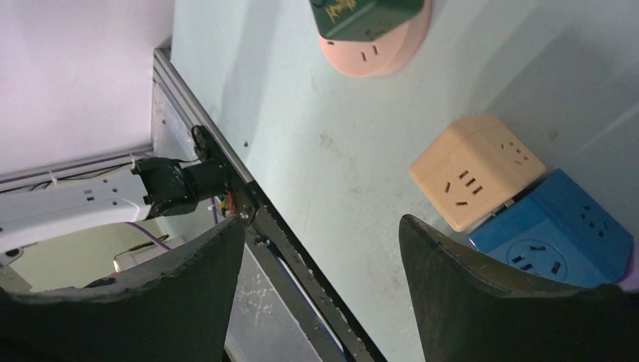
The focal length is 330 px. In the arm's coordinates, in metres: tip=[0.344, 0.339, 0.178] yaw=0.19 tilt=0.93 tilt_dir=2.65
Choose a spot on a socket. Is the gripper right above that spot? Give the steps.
Socket: at (475, 167)
Where the gripper would land: (435, 168)
Gap right in the picture ≈ 0.026 m
Gap up in the picture ≈ 0.007 m
Picture right, in the arm's axes = (cos(yaw), sin(yaw)) = (cos(0.19), sin(0.19)) = (0.982, 0.189)
Picture up, in the arm's axes = (-sin(yaw), cos(yaw)) = (-0.189, 0.982)
Move = gap right * picture right + gap up * picture up = 0.026 * (0.982, 0.189) + 0.007 * (-0.189, 0.982) = (0.024, 0.012) m
Goal = tip + move = (0.344, 0.339) + (0.024, 0.012) = (0.368, 0.351) m
Distance to move = sqrt(0.024^2 + 0.012^2) = 0.027 m
Lined up (within 0.02 m)? 0.027 >= 0.02, so no
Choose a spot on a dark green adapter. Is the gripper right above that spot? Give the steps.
Dark green adapter: at (353, 20)
Where the gripper would land: (435, 168)
Gap right in the picture ≈ -0.054 m
Gap up in the picture ≈ 0.093 m
Picture right, in the arm's axes = (cos(yaw), sin(yaw)) = (cos(0.19), sin(0.19)) = (0.982, 0.189)
Picture up, in the arm's axes = (-sin(yaw), cos(yaw)) = (-0.189, 0.982)
Move = gap right * picture right + gap up * picture up = -0.054 * (0.982, 0.189) + 0.093 * (-0.189, 0.982) = (-0.071, 0.081) m
Goal = tip + move = (0.344, 0.339) + (-0.071, 0.081) = (0.273, 0.420) m
Distance to move = sqrt((-0.071)^2 + 0.081^2) = 0.108 m
Lined up (within 0.02 m)? 0.108 >= 0.02, so no
